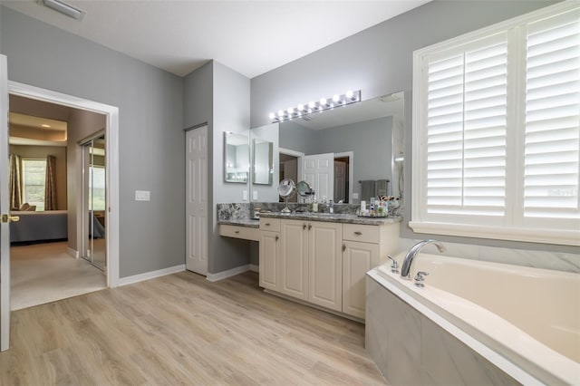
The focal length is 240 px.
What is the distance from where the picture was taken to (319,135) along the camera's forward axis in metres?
2.87

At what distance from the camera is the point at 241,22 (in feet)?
7.84

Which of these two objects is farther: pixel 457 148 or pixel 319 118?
pixel 319 118

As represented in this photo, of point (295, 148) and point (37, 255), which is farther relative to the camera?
point (37, 255)

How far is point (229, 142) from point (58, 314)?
2447mm

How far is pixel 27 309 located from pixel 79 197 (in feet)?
7.78

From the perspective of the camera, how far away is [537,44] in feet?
5.50

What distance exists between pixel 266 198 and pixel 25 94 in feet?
8.69

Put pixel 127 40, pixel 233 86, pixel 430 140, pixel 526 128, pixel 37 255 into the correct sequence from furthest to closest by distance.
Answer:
1. pixel 37 255
2. pixel 233 86
3. pixel 127 40
4. pixel 430 140
5. pixel 526 128

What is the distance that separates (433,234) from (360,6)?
6.91 feet

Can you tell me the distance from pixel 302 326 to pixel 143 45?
134 inches

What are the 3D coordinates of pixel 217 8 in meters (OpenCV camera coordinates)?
(-0.65, -1.67, 2.21)

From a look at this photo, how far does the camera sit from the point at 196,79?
11.0ft

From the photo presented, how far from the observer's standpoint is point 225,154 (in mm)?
3256

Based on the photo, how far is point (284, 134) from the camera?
320cm

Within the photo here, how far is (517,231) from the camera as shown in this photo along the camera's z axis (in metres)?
1.72

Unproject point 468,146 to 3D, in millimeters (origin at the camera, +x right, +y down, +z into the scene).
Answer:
(1405, -366, 1918)

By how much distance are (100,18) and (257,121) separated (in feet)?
6.26

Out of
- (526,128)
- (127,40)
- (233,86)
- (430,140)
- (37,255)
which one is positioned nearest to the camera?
(526,128)

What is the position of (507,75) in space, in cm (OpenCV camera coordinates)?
(158, -85, 178)

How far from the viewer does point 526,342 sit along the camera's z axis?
2.71 feet

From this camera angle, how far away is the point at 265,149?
3.40m

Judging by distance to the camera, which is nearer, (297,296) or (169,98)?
(297,296)
